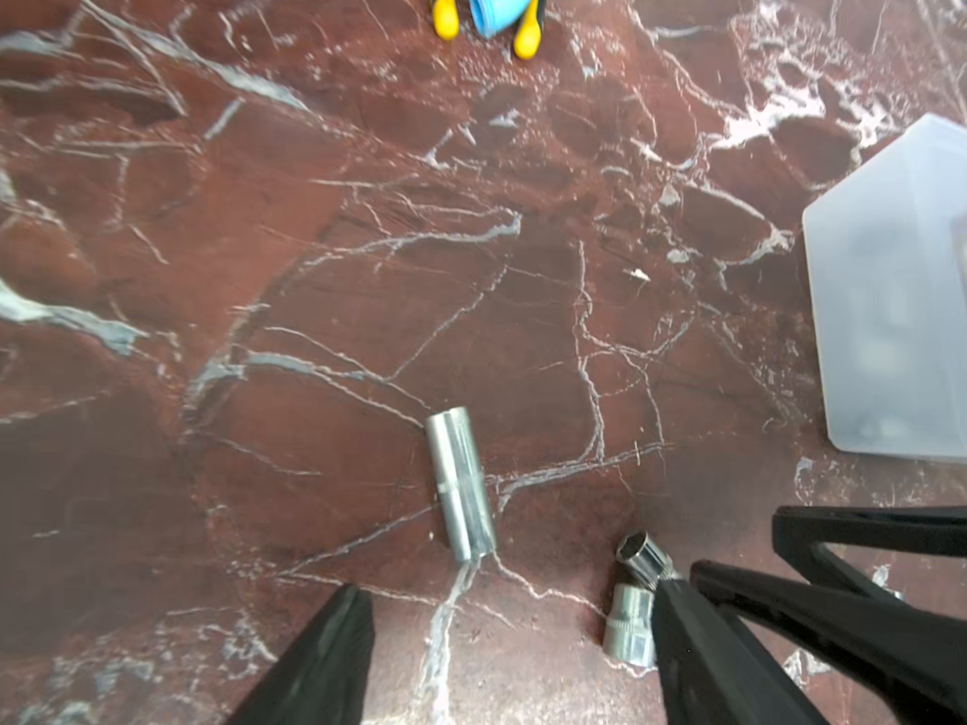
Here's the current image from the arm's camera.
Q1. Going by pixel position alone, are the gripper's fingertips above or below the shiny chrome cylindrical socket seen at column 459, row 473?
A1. below

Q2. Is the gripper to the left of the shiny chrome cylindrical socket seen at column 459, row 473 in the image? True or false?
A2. false

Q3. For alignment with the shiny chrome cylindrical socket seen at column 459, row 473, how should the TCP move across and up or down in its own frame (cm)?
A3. left 1.8 cm, then down 2.7 cm

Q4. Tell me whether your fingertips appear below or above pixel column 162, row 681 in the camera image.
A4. above

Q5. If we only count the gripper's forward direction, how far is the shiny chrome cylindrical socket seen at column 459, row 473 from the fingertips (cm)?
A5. 6.4 cm

